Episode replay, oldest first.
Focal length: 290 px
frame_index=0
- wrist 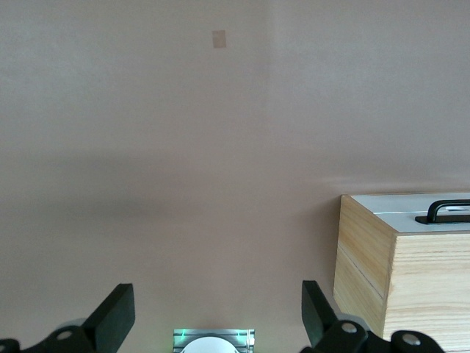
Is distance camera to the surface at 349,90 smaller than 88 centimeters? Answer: yes
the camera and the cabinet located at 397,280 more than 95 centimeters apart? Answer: no
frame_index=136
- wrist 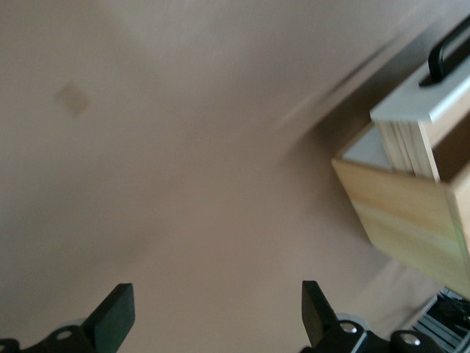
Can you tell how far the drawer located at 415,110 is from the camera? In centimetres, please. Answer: around 31.4 centimeters
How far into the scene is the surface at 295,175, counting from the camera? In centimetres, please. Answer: around 47.8 centimeters
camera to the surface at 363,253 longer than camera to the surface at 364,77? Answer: yes
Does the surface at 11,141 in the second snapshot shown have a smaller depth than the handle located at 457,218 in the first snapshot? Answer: yes
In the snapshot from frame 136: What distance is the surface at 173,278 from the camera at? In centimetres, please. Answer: around 43.1 centimeters
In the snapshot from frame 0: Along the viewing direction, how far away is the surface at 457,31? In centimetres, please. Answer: around 53.1 centimeters
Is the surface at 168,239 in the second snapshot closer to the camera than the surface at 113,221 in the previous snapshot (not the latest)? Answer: yes
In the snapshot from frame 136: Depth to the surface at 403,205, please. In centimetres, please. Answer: around 42.1 centimeters
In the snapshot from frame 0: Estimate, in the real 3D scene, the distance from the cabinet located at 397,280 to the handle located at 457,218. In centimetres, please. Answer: around 14.1 centimeters
